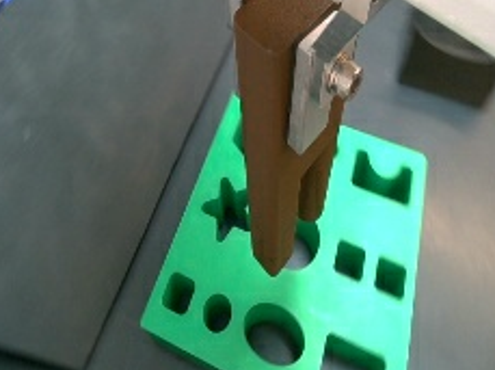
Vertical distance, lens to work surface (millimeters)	363
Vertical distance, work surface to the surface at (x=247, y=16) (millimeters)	284
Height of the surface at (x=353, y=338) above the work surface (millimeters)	49
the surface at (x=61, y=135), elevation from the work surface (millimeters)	95
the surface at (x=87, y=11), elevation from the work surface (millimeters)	126
